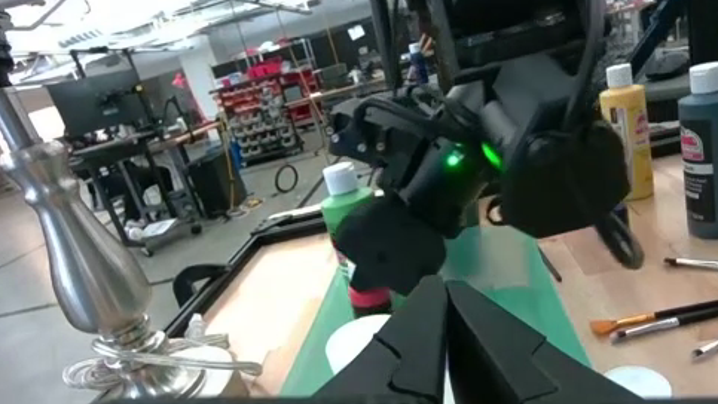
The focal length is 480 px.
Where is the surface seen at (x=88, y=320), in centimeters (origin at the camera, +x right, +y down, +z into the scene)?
(-19.6, 8.6, 36.3)

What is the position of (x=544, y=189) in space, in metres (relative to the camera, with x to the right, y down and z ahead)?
(0.081, -0.006, 0.204)

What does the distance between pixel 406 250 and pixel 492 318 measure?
0.221m

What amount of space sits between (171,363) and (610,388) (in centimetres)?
37.5

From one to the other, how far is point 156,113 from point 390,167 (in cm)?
442.0

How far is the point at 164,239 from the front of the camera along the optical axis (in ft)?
11.832

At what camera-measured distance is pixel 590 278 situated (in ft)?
1.405

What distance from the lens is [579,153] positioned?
0.198 m

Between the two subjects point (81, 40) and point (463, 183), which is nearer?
point (463, 183)

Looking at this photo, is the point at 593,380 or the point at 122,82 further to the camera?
the point at 122,82

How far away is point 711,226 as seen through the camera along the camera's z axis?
0.431 meters

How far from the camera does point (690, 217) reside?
0.448m

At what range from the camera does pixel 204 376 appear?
39.7 cm

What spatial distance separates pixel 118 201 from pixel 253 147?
131.4 centimetres

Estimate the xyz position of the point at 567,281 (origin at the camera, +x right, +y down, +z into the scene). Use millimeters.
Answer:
(197, 75, 437)

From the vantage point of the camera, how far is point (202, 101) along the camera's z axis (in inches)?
185.29

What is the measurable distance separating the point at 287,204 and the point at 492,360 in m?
3.491

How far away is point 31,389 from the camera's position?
2.175m

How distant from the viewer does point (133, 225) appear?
3.874 m

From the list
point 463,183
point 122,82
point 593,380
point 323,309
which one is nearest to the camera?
point 593,380

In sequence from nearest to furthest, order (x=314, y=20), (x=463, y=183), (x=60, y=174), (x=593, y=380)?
1. (x=593, y=380)
2. (x=463, y=183)
3. (x=60, y=174)
4. (x=314, y=20)

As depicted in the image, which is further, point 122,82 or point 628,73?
point 122,82

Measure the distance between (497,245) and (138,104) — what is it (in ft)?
13.671
